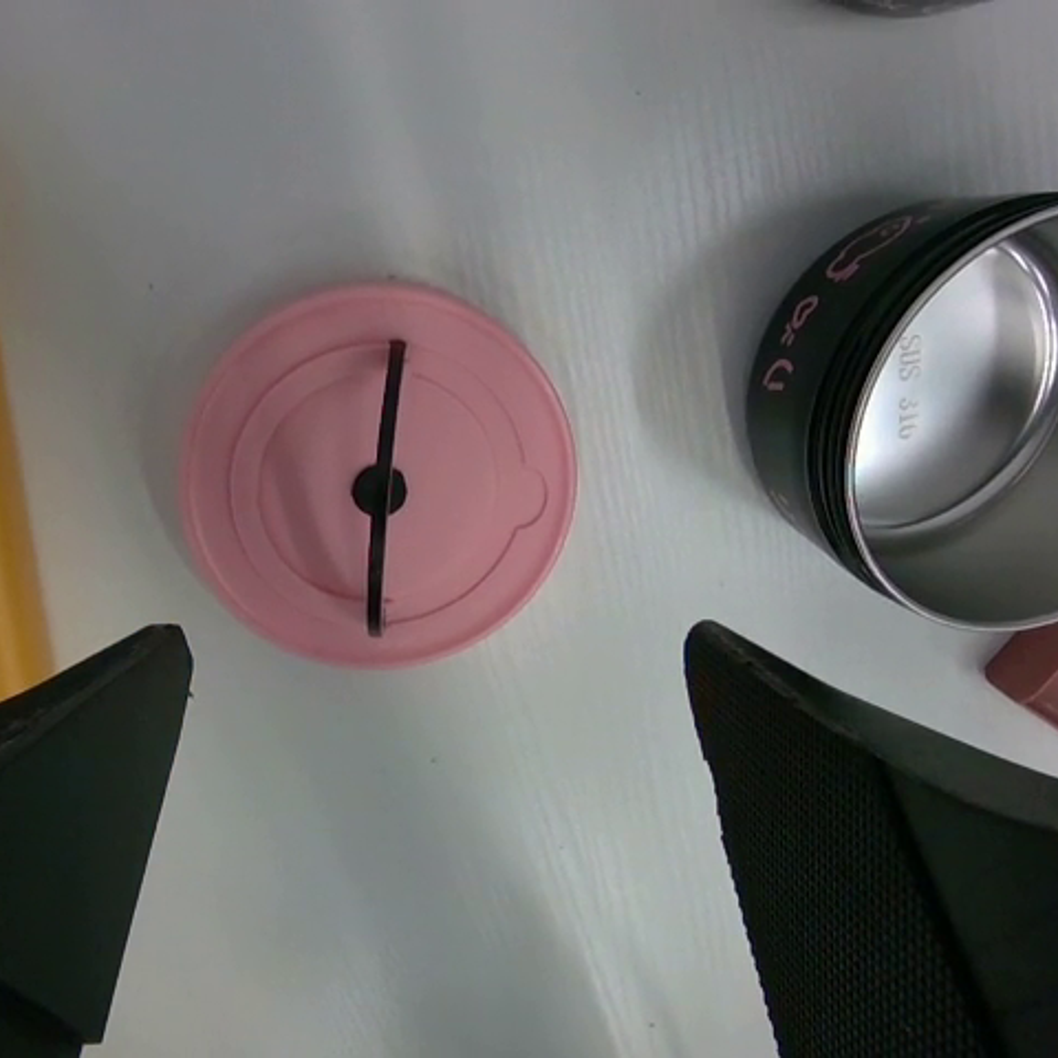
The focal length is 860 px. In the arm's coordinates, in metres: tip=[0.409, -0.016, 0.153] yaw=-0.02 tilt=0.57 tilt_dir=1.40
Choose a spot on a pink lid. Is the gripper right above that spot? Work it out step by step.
Pink lid: at (380, 497)
Where the gripper would land: (398, 492)
Error right in the picture ≈ -0.005 m
Error up in the picture ≈ -0.002 m
Picture right, in the arm's axes = (cos(yaw), sin(yaw)) = (cos(-0.02), sin(-0.02)) = (1.000, -0.020)
Picture up, in the arm's axes = (-sin(yaw), cos(yaw)) = (0.020, 1.000)
Move = error right × picture right + error up × picture up = -0.005 × (1.000, -0.020) + (-0.002) × (0.020, 1.000) = (-0.005, -0.002) m
New position = tip + move = (0.409, -0.016) + (-0.005, -0.002) = (0.404, -0.018) m
Distance to move = √((-0.005)² + (-0.002)²) = 0.005 m
Lined up (within 0.02 m)? 0.005 < 0.02, so yes
